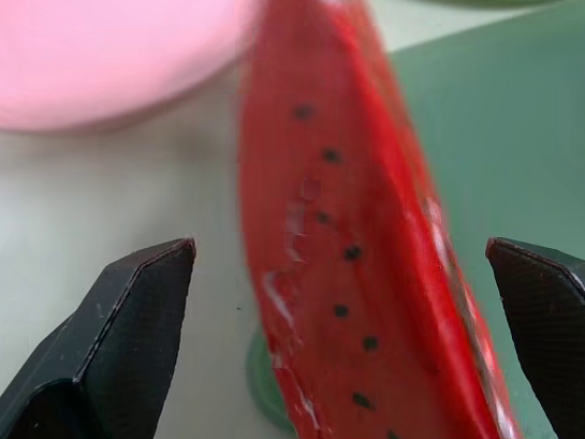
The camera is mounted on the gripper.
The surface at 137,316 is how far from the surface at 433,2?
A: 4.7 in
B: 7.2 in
B
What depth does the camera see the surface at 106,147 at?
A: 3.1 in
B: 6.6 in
B
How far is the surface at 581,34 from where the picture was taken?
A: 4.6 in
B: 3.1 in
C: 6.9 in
C
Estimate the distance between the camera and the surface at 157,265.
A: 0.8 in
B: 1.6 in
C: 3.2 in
C
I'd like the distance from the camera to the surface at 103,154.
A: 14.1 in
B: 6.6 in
B
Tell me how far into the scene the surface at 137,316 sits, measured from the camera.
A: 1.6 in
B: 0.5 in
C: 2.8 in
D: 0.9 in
C
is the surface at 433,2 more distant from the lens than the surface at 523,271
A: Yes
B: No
A
